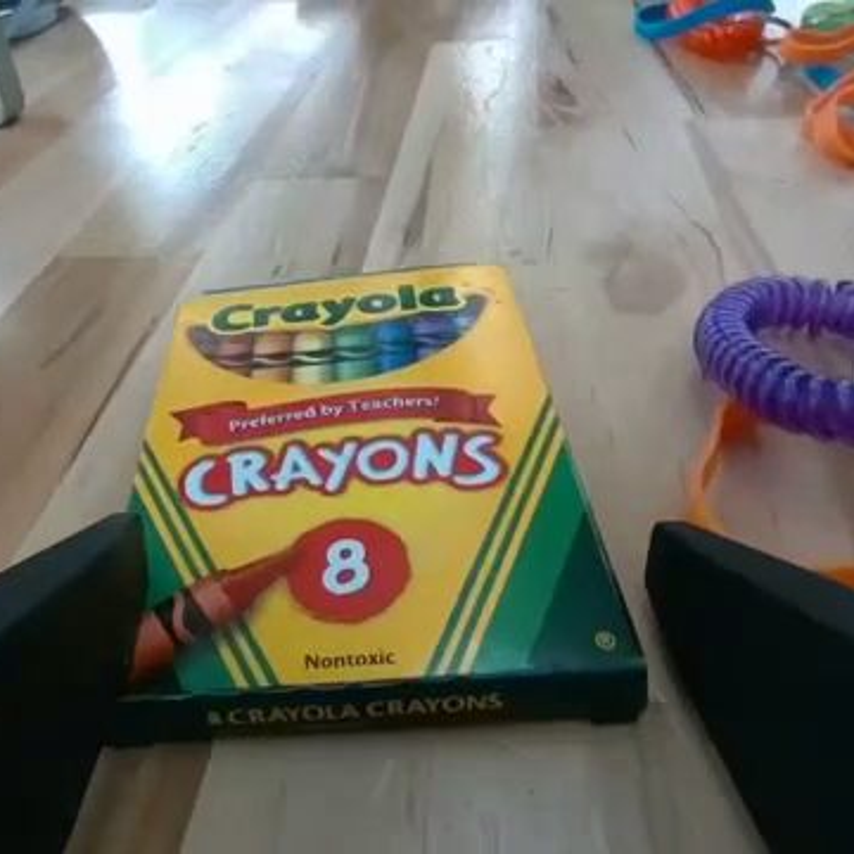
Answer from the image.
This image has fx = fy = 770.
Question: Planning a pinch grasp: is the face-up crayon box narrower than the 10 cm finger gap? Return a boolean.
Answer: true

